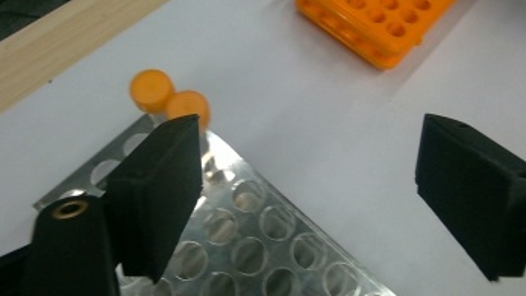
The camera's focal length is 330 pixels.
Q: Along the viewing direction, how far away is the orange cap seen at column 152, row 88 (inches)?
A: 6 in.
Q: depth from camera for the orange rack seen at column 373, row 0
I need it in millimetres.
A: 305 mm.
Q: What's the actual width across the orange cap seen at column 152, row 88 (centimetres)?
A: 2 cm.
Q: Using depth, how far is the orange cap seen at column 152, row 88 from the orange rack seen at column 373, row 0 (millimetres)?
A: 227 mm.
